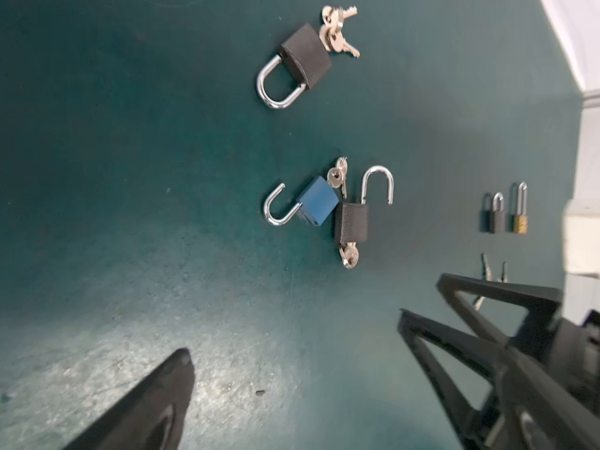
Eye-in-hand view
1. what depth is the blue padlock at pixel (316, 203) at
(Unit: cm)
Its depth is about 21.8 centimeters.
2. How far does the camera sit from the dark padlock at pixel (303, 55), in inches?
I'd say 8.1 inches.
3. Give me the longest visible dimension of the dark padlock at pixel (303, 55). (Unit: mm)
Roughly 58 millimeters at its longest.
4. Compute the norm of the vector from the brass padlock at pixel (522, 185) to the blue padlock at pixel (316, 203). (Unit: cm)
Around 40.1 centimeters.
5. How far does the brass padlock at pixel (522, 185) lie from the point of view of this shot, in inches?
19.1 inches from the camera.
